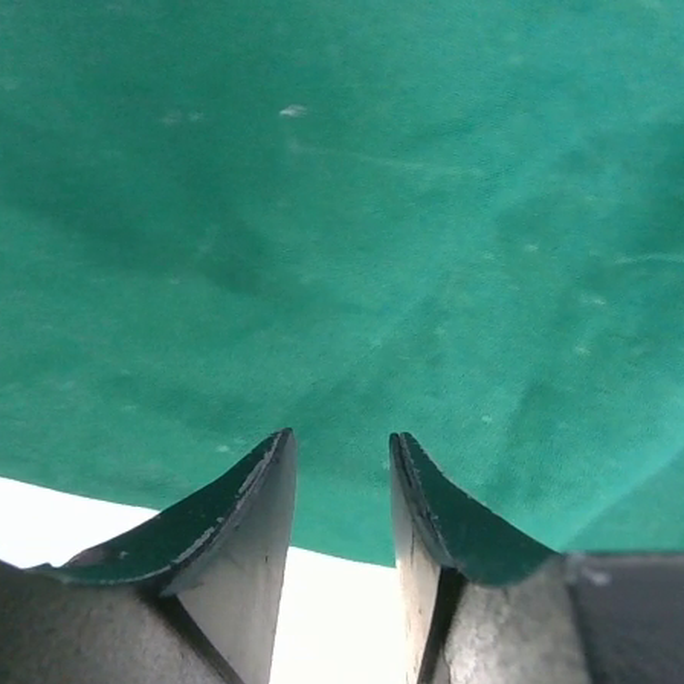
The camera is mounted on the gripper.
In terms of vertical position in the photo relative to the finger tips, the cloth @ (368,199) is further up.
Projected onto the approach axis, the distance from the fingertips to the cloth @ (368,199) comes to 2.5 inches.
